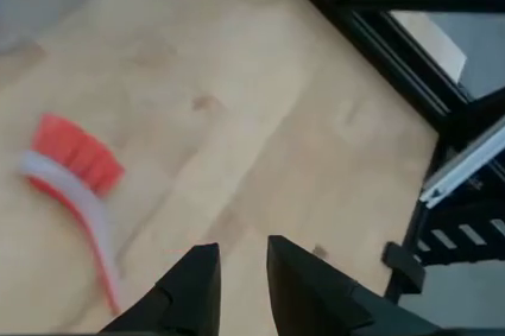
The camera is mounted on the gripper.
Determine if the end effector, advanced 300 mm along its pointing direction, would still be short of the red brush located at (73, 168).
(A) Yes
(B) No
B
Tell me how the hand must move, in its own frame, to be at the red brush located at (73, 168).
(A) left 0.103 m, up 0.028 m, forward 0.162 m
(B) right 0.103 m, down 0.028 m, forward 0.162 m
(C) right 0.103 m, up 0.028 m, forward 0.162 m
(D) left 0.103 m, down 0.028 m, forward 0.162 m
D
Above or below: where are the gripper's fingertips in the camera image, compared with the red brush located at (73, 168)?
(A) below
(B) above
A
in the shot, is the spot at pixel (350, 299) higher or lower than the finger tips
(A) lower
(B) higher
A
